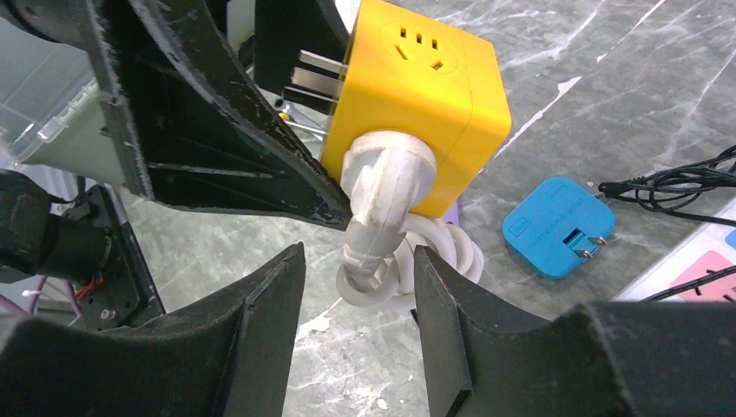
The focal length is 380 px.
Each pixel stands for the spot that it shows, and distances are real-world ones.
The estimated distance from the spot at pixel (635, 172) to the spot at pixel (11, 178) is 0.52 m.
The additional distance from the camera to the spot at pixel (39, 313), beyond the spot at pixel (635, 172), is 0.16 m.
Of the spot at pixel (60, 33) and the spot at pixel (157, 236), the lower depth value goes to the spot at pixel (60, 33).
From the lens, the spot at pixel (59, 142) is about 0.38 m away.
